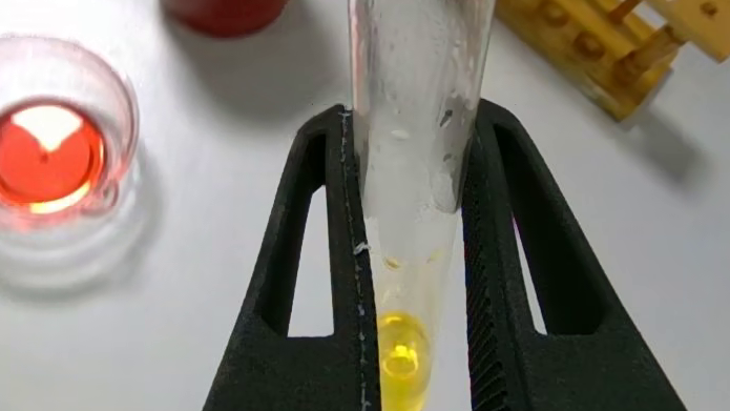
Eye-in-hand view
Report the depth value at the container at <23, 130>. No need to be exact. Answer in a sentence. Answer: The depth is 0.31 metres.
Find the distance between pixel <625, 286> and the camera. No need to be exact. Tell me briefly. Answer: Around 0.37 metres.
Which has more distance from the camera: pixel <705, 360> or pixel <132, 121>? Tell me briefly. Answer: pixel <705, 360>
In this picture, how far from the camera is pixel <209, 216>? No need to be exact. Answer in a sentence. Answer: That's 0.32 metres.
